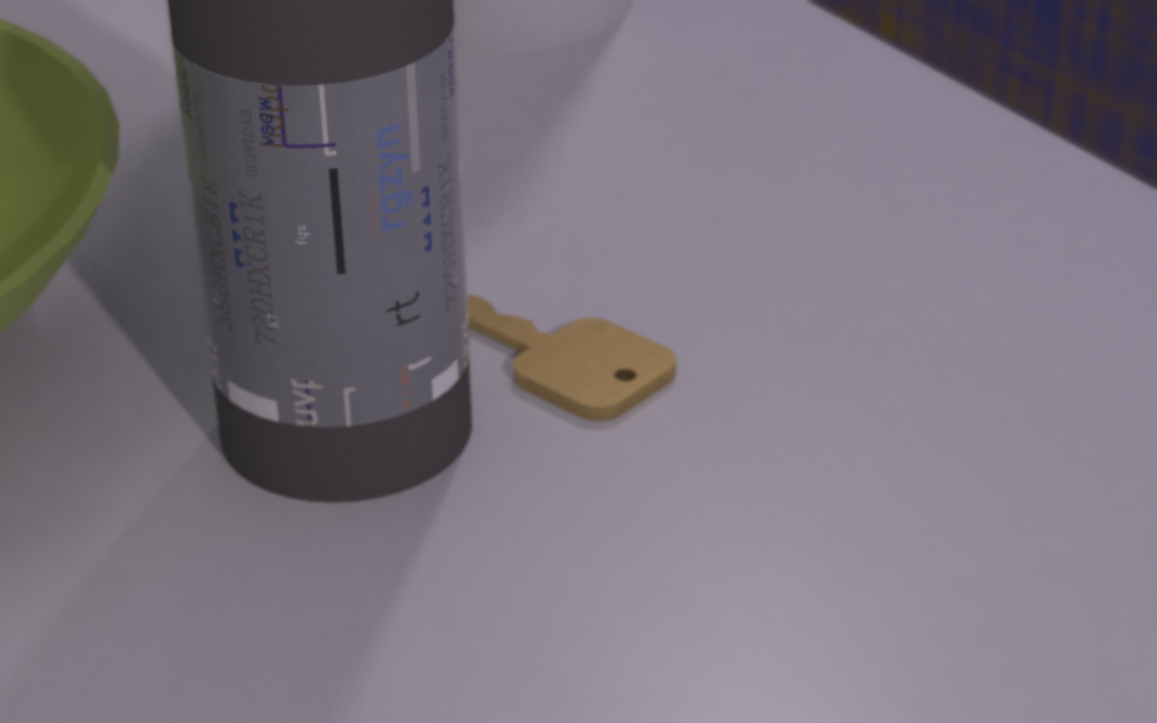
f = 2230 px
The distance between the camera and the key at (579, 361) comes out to 15 in.
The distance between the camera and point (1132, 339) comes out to 16 in.
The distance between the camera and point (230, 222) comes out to 13 in.
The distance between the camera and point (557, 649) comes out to 13 in.
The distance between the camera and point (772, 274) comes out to 17 in.
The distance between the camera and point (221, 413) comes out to 14 in.
